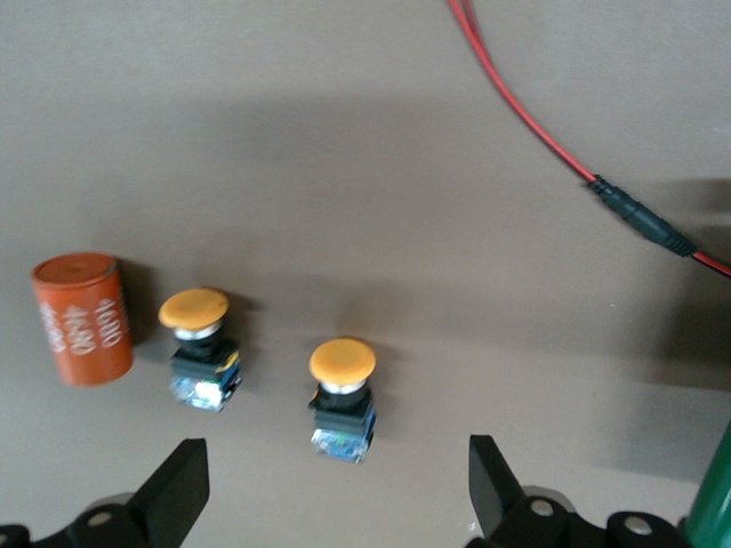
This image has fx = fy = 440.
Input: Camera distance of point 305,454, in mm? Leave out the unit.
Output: 342
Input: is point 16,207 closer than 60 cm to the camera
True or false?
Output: true
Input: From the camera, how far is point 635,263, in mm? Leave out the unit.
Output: 223
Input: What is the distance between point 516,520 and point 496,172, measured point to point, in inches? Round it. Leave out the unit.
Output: 6
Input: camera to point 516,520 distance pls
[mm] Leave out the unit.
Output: 100
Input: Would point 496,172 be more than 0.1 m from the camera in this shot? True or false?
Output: true
